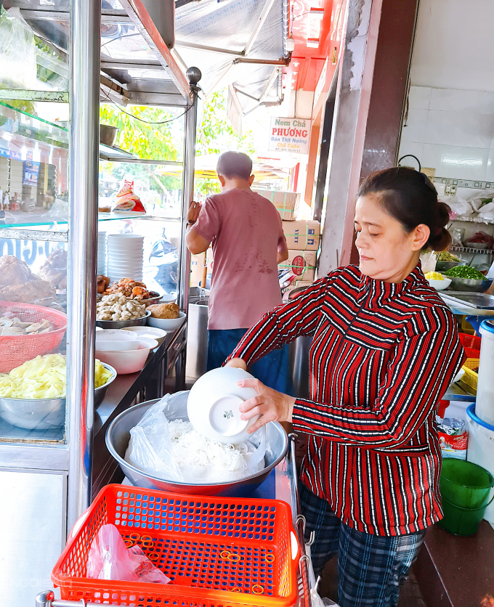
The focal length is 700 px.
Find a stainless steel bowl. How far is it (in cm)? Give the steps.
Position in the image: (219, 489)
Edge pixels: (106, 445), (276, 465)
Size in pixels = √((276 - 106)² + (465 - 445)²) = 171 px
Physical size ≈ 35.1 cm
Distance from the camera = focal length × physical size / size in pixels = 700 × 35.1 / 171 = 143.7 cm
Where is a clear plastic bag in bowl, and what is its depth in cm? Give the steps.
Position in the image: (189, 449)
Edge pixels: (131, 433), (263, 467)
Size in pixels = √((263 - 131)² + (467 - 433)²) = 136 px
Physical size ≈ 27.7 cm
Distance from the camera = focal length × physical size / size in pixels = 700 × 27.7 / 136 = 142.6 cm
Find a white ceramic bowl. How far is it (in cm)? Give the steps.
Position in the image: (220, 405)
Edge pixels: (219, 368), (221, 442)
Size in pixels = √((221 - 219)² + (442 - 368)²) = 74 px
Physical size ≈ 14.2 cm
Distance from the camera = focal length × physical size / size in pixels = 700 × 14.2 / 74 = 134.3 cm
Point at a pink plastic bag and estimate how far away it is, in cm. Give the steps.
Position in the image: (120, 560)
Edge pixels: (91, 545), (167, 583)
Size in pixels = √((167 - 91)² + (583 - 545)²) = 85 px
Physical size ≈ 14.7 cm
Distance from the camera = focal length × physical size / size in pixels = 700 × 14.7 / 85 = 121.1 cm
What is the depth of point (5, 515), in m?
1.452
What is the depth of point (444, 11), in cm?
319.8
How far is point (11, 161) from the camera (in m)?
1.415
